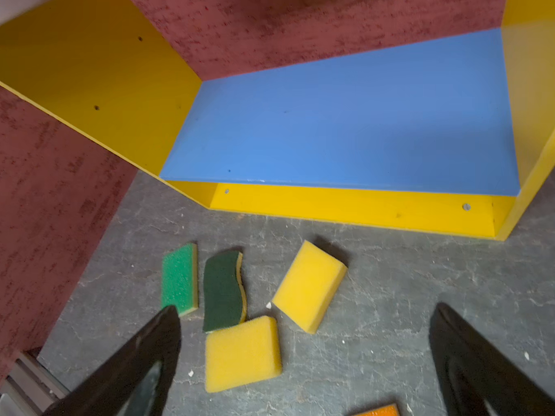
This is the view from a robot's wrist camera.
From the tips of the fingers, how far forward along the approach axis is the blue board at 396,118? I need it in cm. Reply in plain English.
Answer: Along where the gripper points, the separation between its tips and the blue board at 396,118 is 25.5 cm.
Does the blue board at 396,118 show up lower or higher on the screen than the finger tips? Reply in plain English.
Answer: In the photo, the blue board at 396,118 appears higher than the finger tips.
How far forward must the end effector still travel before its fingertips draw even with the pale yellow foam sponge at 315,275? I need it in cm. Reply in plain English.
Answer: The approach depth from the fingertips to the pale yellow foam sponge at 315,275 is about 22.9 cm.
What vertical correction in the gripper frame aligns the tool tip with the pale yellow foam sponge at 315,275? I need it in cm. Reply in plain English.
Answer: The gripper's vertical error to the pale yellow foam sponge at 315,275, expressed in its own frame, is 22.0 cm down.
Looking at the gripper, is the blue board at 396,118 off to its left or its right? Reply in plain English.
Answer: With respect to the fingers, the blue board at 396,118 is located on the right.
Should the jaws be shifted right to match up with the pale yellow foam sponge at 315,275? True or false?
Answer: True.
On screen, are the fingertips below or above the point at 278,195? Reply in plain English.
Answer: In the image, the fingertips are below the point at 278,195.
